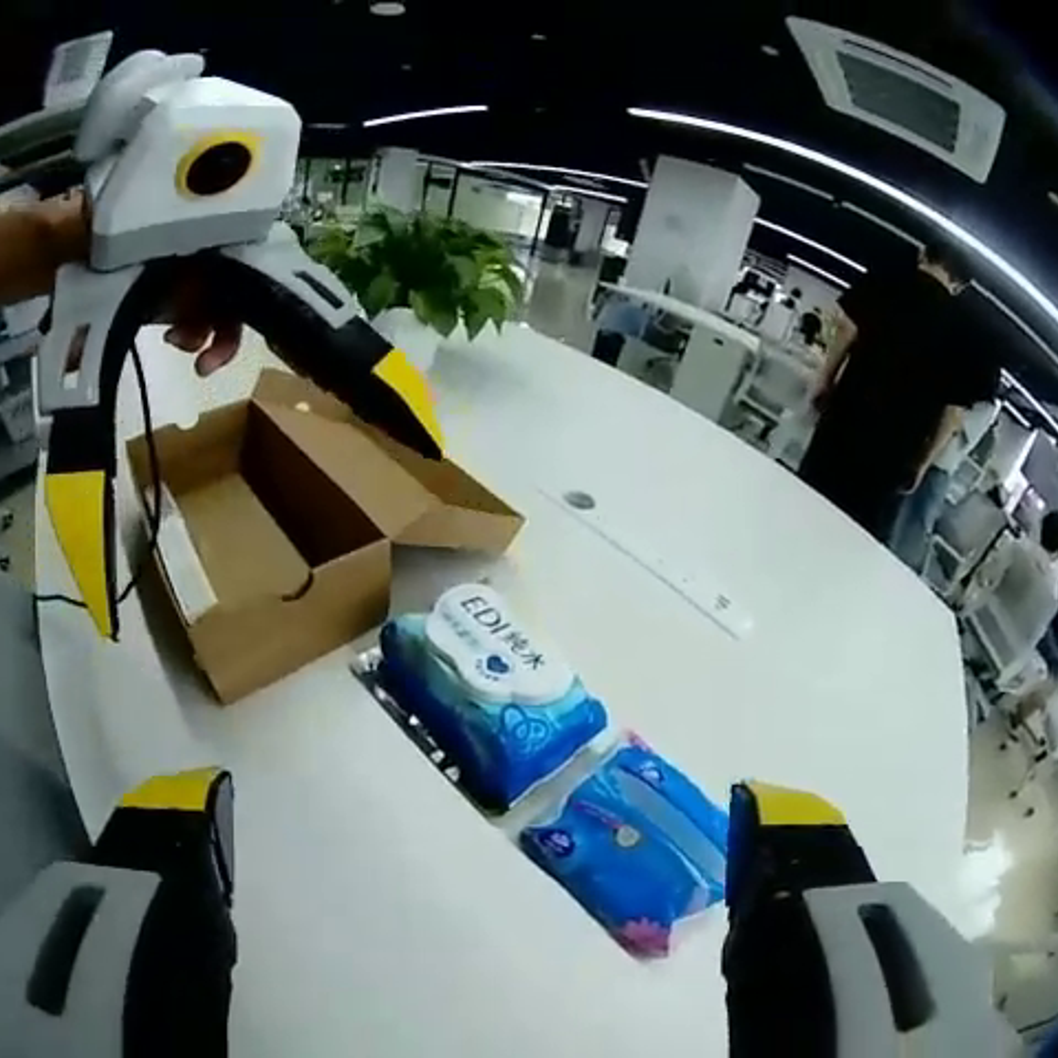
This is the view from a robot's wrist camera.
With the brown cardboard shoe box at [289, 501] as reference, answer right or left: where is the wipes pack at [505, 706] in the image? right
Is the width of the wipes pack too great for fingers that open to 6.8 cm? Yes
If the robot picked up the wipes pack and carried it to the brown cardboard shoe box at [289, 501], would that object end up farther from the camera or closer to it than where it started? farther
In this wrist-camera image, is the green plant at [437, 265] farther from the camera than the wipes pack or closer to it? farther
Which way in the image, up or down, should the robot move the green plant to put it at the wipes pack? down
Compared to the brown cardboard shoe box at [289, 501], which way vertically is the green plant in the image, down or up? up
